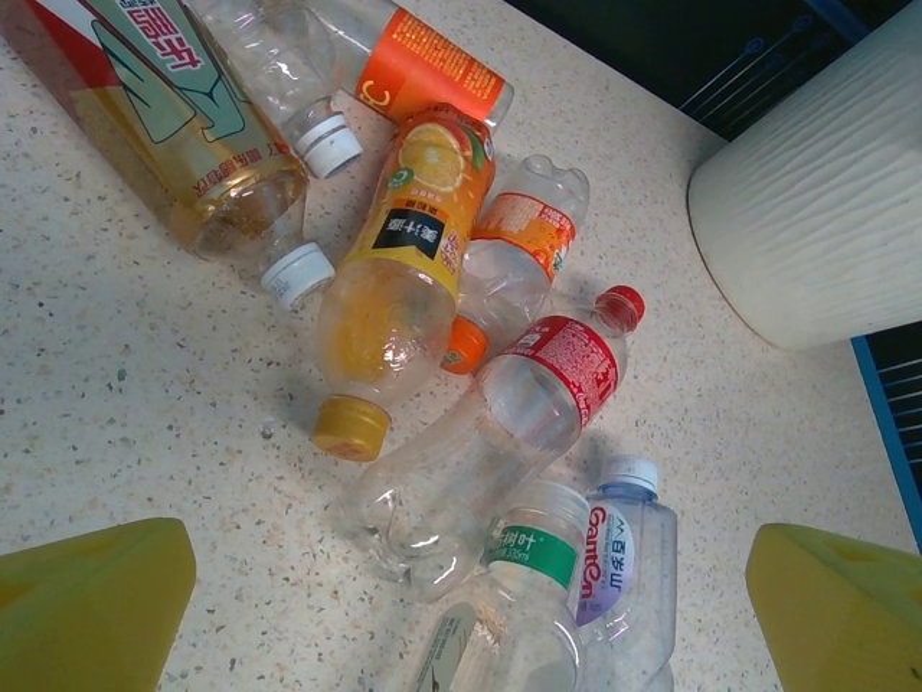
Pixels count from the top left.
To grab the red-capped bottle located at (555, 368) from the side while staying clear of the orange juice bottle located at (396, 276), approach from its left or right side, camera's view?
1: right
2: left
1: right
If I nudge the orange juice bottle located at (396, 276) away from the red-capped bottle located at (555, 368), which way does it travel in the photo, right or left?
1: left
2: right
1: left
